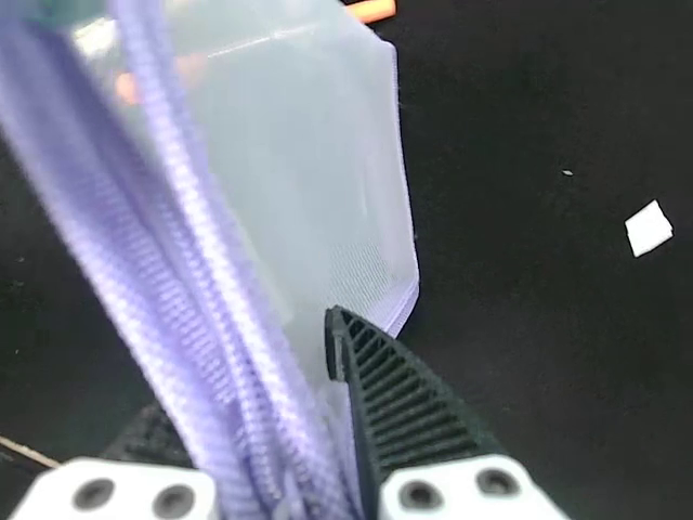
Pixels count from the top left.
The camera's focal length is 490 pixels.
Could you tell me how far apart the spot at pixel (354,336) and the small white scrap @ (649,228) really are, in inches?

Roughly 8.6 inches.

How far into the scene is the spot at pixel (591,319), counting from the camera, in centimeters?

Close to 27.3 centimeters.

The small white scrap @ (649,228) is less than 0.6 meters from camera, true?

Yes

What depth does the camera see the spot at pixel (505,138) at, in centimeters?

Depth: 25.5 centimeters.

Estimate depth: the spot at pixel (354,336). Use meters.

Approximately 0.125 meters.

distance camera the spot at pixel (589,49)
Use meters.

About 0.250 meters from the camera.

